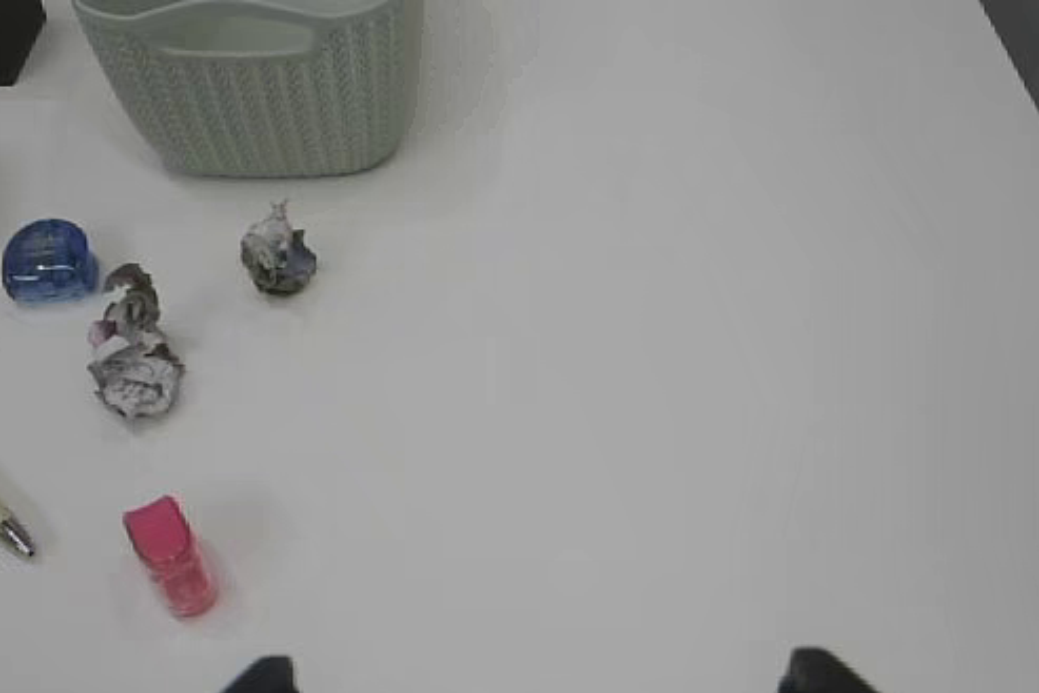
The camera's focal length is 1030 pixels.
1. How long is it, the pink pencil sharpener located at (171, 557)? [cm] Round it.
Around 4 centimetres long.
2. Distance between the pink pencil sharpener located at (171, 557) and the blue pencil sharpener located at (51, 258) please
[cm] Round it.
Approximately 19 centimetres.
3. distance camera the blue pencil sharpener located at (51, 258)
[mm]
It's roughly 461 millimetres from the lens.
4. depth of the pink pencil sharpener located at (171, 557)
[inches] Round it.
14 inches, roughly.
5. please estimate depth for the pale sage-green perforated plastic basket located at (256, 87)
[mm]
Somewhere near 467 millimetres.
